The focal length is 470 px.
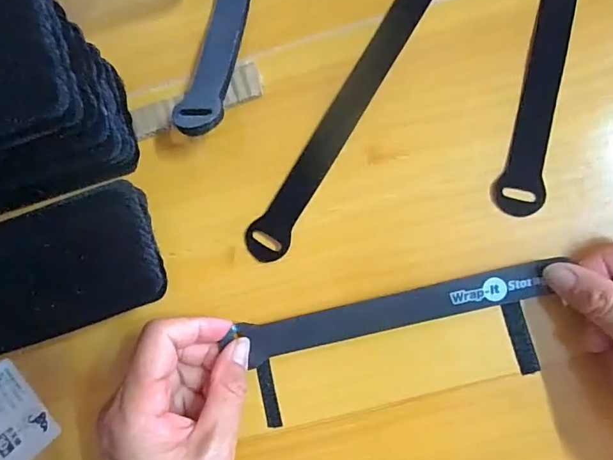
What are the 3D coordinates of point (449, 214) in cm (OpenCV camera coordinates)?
(8.2, -0.9, 27.4)

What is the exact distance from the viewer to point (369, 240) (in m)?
0.274

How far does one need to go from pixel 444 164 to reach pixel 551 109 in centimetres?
6.9

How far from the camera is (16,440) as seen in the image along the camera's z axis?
288mm

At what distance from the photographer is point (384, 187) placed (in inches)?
11.01

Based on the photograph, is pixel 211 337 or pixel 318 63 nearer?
pixel 211 337

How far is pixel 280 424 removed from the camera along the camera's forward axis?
0.275m

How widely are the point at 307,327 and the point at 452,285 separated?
86 millimetres

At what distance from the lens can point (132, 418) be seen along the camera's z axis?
21.4 centimetres

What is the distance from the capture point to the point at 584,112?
0.904ft

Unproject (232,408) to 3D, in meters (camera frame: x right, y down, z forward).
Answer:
(-0.038, 0.091, 0.240)

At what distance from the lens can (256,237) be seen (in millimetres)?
283

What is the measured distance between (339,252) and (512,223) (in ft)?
0.327

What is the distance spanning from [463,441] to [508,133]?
180 millimetres

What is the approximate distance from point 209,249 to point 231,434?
0.106 metres

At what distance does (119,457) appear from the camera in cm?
21.0

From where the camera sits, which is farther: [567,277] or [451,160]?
[451,160]

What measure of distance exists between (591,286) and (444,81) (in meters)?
0.140

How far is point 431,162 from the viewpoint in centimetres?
28.1

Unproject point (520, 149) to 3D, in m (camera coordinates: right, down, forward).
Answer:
(0.125, -0.047, 0.278)
